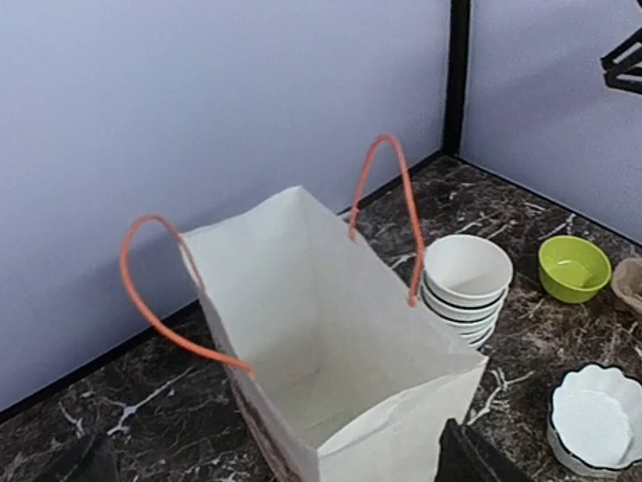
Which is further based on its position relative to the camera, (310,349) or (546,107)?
(546,107)

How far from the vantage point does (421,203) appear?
0.827 meters

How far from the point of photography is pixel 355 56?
2.284 ft

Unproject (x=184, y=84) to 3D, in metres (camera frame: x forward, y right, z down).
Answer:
(0.519, -0.158, -0.183)

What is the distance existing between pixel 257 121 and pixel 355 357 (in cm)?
34.7

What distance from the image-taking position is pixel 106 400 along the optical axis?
1.749 feet

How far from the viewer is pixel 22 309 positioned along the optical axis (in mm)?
489

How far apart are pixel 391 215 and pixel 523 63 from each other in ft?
1.271

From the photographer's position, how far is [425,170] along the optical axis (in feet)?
2.986

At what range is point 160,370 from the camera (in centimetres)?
57.3

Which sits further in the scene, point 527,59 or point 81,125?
point 527,59

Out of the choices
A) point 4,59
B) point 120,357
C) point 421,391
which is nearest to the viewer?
point 421,391

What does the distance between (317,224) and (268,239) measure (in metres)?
0.044

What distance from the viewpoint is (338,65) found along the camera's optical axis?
0.681m

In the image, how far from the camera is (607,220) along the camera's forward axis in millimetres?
806

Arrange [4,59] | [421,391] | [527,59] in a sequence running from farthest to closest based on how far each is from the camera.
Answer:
[527,59], [4,59], [421,391]

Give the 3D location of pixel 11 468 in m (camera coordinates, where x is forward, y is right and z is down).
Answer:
(0.444, -0.360, 0.285)

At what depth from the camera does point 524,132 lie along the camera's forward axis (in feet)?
2.850

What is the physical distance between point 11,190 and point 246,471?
0.390 meters

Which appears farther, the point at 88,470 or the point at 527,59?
the point at 527,59

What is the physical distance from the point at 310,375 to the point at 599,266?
0.443 metres

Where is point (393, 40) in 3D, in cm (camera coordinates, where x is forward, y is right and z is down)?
(74.8, 12.8, -33.2)

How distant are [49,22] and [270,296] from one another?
34.4 cm
